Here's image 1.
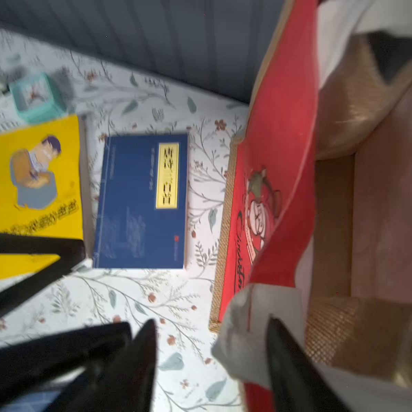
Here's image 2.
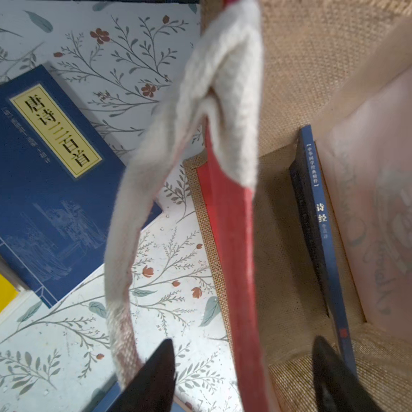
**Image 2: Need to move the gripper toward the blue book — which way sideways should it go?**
Left.

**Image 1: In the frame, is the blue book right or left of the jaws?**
Left.

